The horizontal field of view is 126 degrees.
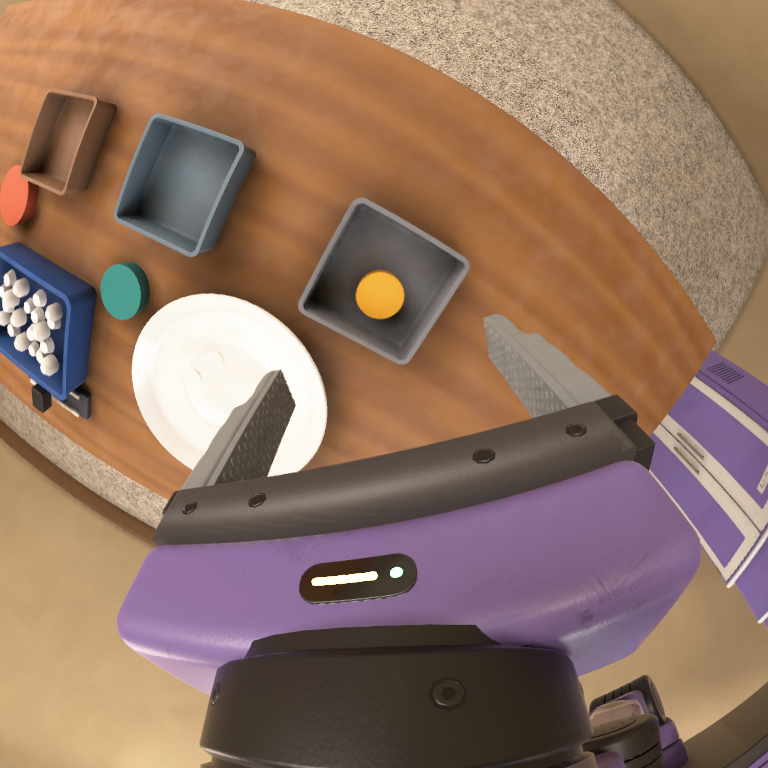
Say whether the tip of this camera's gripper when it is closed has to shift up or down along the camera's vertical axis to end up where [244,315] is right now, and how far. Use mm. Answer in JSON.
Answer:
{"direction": "up", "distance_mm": 63}

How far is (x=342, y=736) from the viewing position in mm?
22

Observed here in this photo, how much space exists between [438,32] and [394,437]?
4.104ft

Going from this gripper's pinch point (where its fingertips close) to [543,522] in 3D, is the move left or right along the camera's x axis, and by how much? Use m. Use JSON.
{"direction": "right", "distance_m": 0.024}

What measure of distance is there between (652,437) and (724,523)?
42.2 centimetres

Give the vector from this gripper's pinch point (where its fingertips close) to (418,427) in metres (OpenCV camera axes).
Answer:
(0.043, 0.066, 0.254)

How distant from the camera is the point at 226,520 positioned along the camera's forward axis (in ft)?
0.224

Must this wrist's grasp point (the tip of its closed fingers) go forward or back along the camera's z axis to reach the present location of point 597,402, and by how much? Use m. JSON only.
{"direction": "back", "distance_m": 0.101}

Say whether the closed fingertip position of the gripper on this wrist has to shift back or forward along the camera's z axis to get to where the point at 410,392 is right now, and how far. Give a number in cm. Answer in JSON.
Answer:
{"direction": "forward", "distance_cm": 23.2}

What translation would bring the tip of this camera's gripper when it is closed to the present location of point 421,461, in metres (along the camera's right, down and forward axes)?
(0.007, 0.027, -0.114)

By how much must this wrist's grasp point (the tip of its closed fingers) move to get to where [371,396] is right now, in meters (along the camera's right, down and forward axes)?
(-0.016, 0.026, 0.233)

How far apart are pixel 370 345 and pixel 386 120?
0.766 ft

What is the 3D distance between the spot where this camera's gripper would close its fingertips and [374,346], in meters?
0.160

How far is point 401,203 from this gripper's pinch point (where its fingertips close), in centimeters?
21.9

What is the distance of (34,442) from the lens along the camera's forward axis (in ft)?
4.710

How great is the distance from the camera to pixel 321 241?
33.7 cm

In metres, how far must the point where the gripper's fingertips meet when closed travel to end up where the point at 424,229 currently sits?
0.212

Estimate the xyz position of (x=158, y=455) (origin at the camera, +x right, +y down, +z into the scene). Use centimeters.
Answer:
(-35.3, 11.2, 46.1)

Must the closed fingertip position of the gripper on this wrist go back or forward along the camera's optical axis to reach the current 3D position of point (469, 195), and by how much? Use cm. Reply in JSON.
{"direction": "forward", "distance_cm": 13.1}

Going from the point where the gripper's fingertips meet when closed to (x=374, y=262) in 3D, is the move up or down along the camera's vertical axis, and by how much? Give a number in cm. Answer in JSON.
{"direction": "up", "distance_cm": 11.3}
